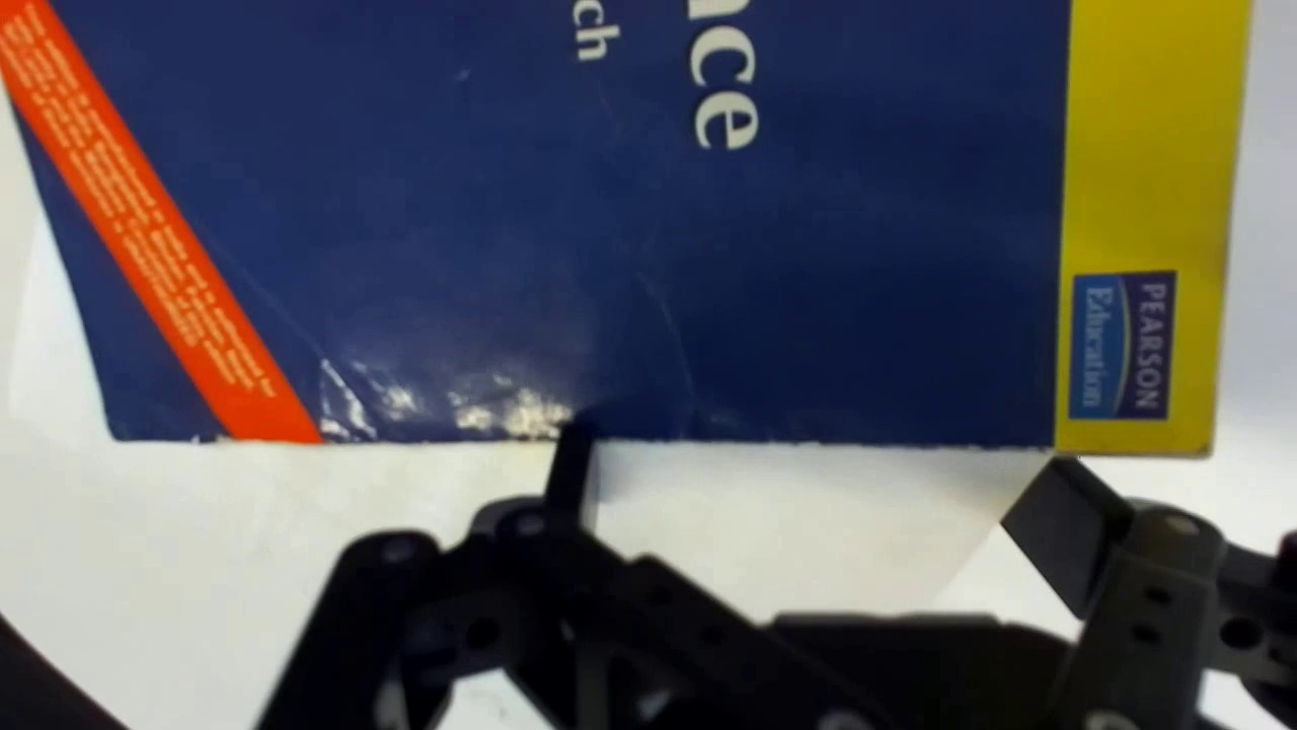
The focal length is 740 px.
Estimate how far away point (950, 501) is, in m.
0.16
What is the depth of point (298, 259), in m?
0.16
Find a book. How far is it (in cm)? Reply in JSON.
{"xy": [448, 219], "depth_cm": 15.1}
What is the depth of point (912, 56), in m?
0.12
